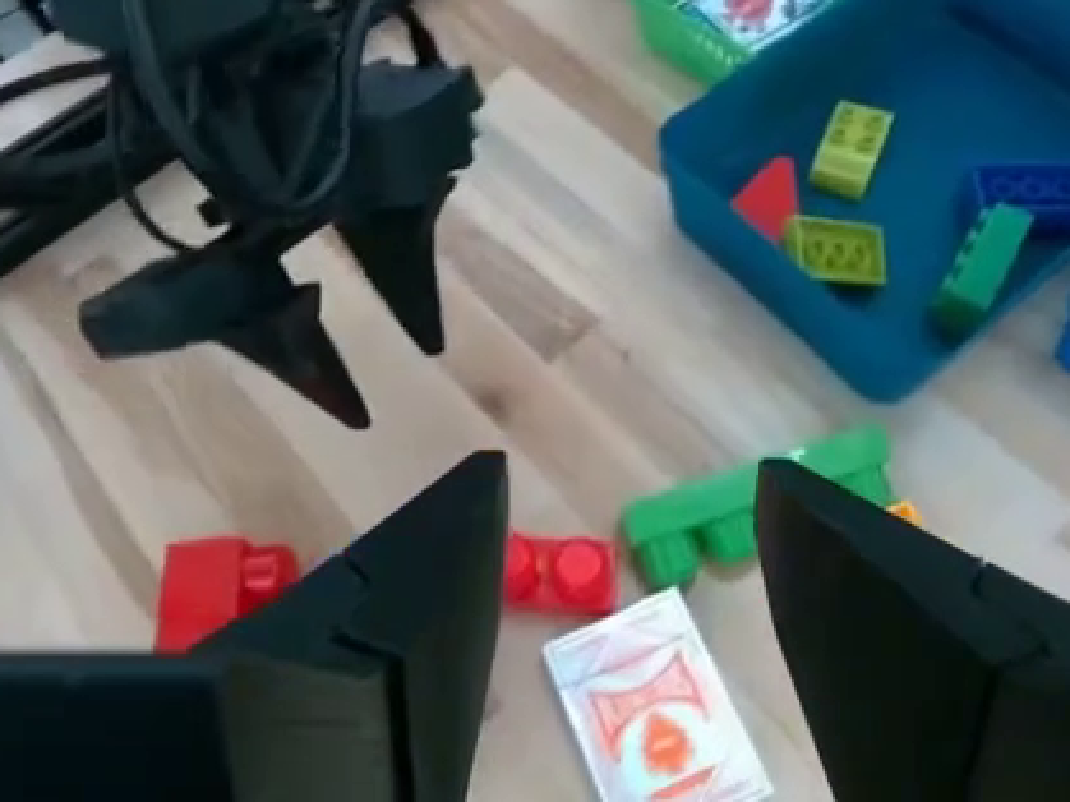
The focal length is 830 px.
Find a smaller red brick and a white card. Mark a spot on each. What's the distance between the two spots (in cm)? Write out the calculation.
Smaller red brick: pixel (560, 570), depth: about 36.0 cm
White card: pixel (629, 688), depth: about 35.4 cm
Gap in the image plane: about 5.7 cm
Depth gap = 36.0 - 35.4 = 0.6 cm
Total distance = sqrt(gap in the image plane^2 + depth gap^2) = sqrt(5.7^2 + 0.6^2) = 5.7 cm
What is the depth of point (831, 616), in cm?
8.3
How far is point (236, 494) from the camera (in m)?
0.433
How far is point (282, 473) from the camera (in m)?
0.436
